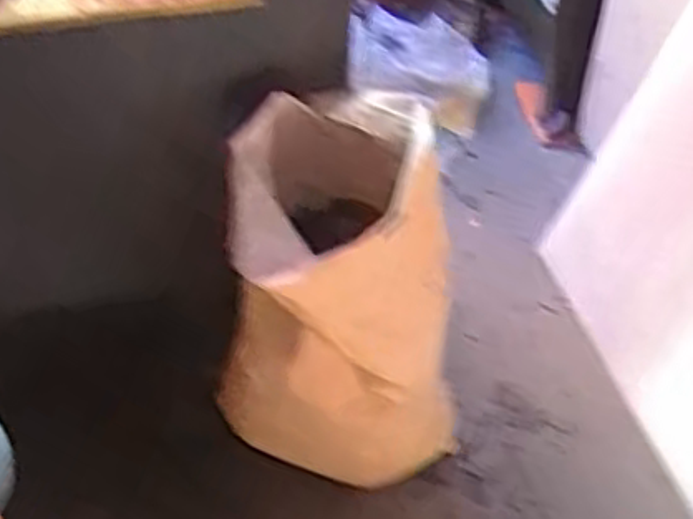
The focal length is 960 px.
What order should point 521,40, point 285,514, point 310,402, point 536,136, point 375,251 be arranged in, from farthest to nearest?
1. point 521,40
2. point 536,136
3. point 285,514
4. point 310,402
5. point 375,251

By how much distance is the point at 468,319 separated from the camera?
1.87 m

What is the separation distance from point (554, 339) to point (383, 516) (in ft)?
1.67

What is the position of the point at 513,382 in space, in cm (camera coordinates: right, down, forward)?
(30.7, 22.6, 176.5)

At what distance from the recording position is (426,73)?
253.3 centimetres

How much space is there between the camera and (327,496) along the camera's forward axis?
1.58m

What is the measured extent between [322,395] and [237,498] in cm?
30.7

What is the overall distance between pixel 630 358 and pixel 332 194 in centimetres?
92.1

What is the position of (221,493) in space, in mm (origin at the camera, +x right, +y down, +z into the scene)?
(-203, 379, 1566)

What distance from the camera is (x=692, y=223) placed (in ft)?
6.28

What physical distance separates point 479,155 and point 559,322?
658 millimetres

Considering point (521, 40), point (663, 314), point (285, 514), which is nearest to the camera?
point (285, 514)

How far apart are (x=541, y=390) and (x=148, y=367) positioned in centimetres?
70.1

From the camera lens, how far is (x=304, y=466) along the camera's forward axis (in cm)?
156.5

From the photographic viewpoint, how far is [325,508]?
157.0 centimetres

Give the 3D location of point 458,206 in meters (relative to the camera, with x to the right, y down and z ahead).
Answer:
(0.248, -0.118, 2.120)

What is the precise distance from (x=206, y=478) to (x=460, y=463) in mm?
422

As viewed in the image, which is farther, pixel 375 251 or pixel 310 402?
pixel 310 402

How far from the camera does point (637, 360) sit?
2135 millimetres

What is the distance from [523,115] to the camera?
2.42 metres

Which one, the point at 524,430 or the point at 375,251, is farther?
the point at 524,430

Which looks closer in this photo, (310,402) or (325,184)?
(310,402)

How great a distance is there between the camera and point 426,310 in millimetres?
1348
